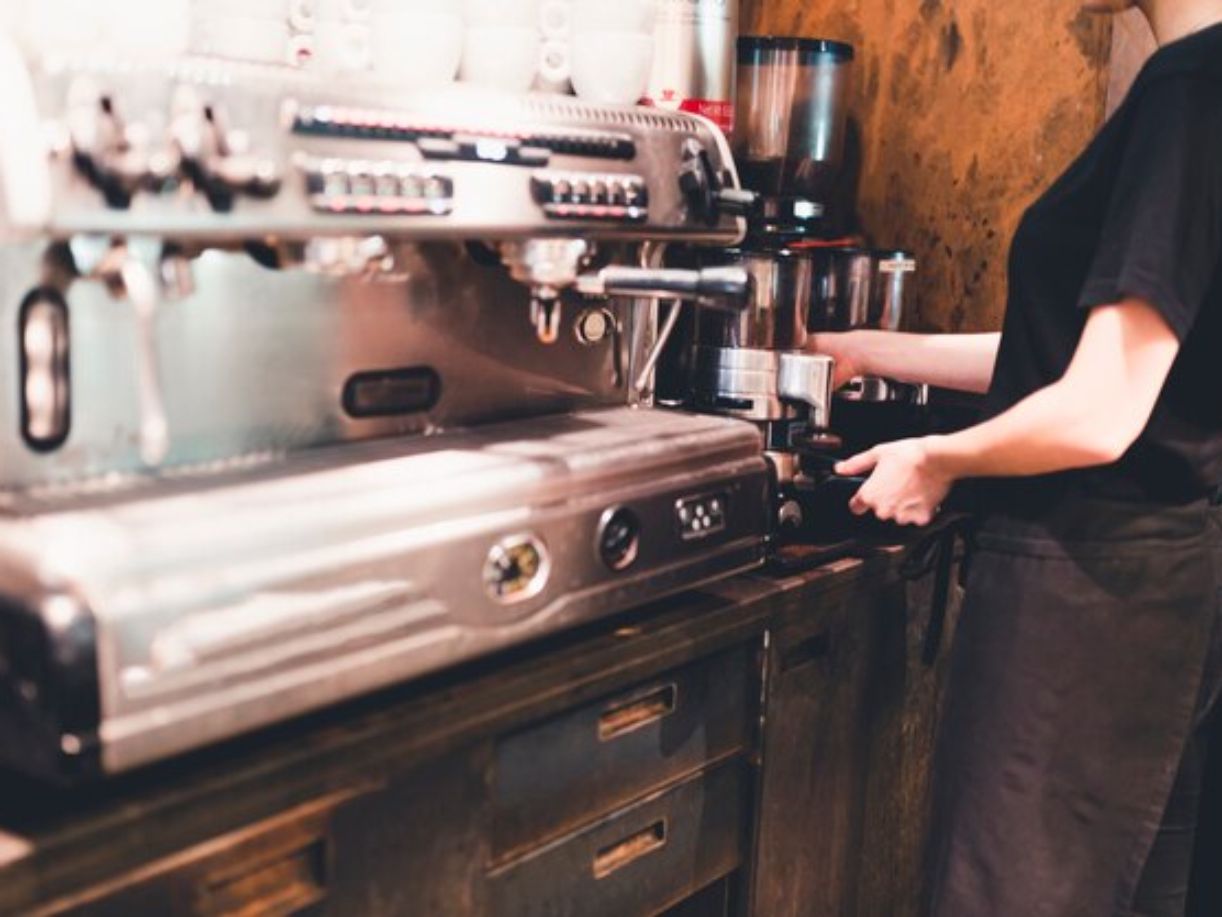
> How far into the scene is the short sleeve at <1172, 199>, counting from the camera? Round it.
1.9 meters
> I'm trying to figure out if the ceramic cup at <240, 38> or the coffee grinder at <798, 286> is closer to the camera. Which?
the ceramic cup
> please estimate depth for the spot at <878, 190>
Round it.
2.9 meters
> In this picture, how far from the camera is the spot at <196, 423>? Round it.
1.8 meters
